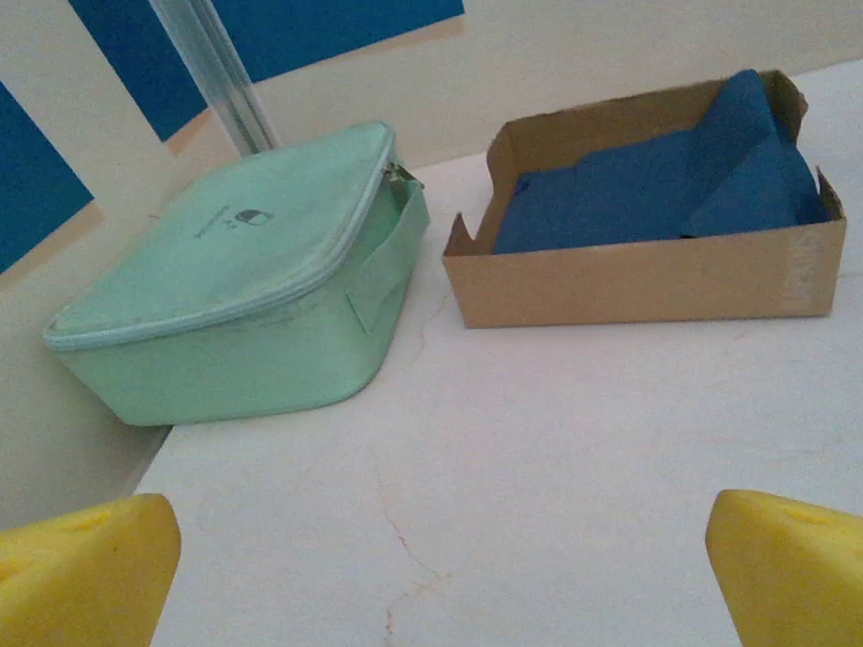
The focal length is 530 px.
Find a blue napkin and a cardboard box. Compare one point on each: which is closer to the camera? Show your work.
Blue napkin: at (732, 174), depth ≈ 30.3 cm
Cardboard box: at (777, 272), depth ≈ 26.1 cm
Compare the depths: 26.1 < 30.3
Closer: cardboard box
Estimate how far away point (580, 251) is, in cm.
28.5
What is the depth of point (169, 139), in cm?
51.1
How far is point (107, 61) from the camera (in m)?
0.45
